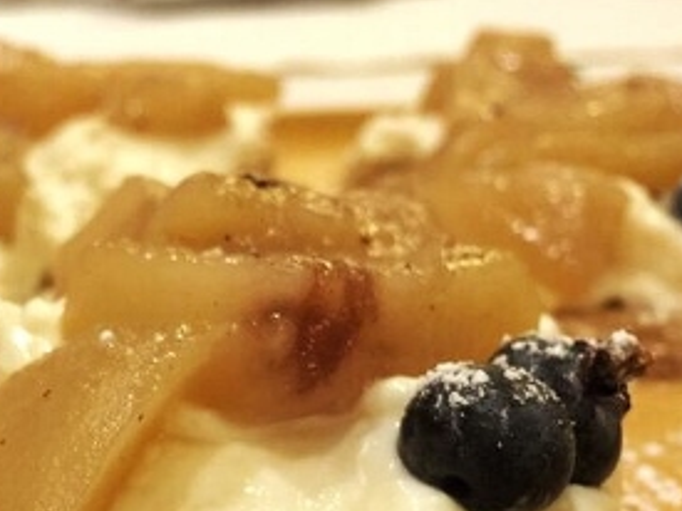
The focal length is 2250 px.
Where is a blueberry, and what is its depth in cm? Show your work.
Location: (489, 440)
Endpoints: (407, 403), (569, 477)
Size in pixels = sqrt((569 - 407)**2 + (477 - 403)**2) = 178 px
Actual size ~ 1.3 cm
Distance = focal length * actual size / size in pixels = 2250 * 1.3 / 178 = 16.4 cm
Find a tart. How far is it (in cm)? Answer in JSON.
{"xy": [298, 477], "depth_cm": 16.5}
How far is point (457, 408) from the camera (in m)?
0.16
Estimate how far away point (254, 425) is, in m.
0.17
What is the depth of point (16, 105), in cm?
24.6
